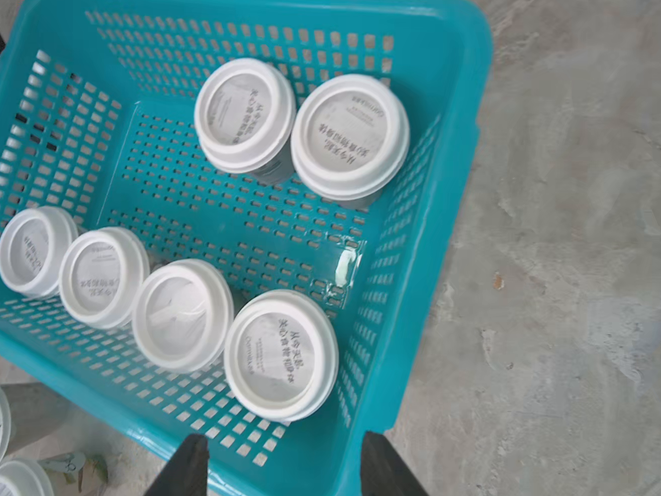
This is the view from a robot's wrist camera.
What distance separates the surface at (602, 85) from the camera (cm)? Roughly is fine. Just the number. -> 27
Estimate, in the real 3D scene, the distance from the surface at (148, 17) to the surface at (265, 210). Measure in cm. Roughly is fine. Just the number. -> 16
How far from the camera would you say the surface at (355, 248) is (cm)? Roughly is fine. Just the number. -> 28
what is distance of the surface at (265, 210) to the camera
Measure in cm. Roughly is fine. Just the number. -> 30
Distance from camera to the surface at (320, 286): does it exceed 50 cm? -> No.
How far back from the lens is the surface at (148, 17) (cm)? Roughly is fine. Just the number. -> 24
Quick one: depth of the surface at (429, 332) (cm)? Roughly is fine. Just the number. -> 26
